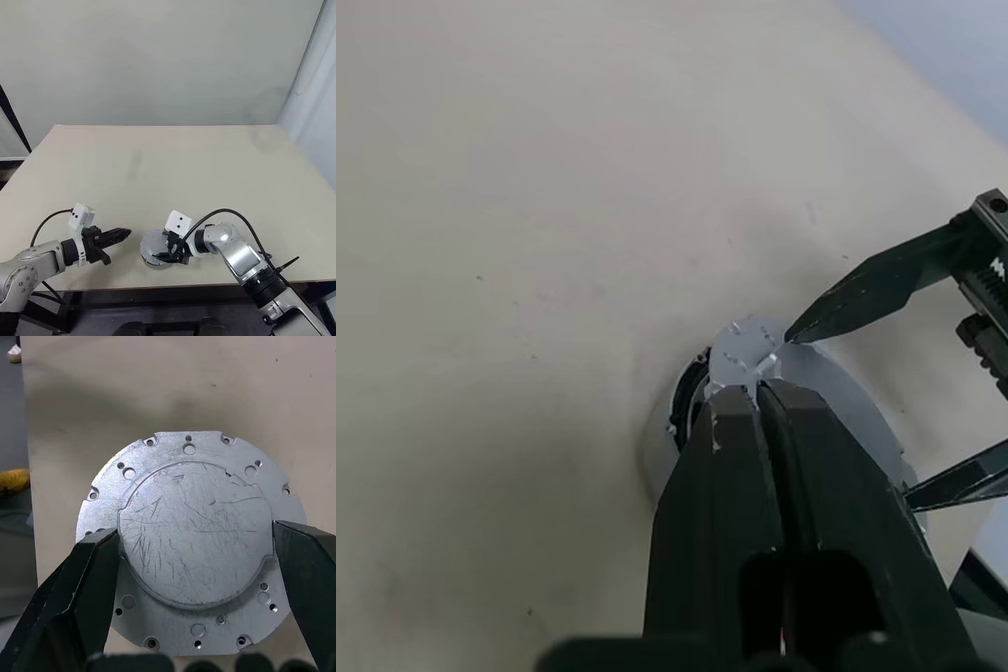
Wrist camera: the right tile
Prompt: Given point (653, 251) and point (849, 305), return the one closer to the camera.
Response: Point (849, 305)

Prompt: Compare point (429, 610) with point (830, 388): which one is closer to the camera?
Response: Point (429, 610)

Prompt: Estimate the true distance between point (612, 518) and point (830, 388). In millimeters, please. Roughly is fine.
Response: 81 millimeters

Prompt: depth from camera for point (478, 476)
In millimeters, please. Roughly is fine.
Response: 163 millimeters

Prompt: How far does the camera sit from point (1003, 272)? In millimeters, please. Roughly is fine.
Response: 180 millimeters

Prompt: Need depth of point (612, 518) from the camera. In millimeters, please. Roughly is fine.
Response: 170 millimeters

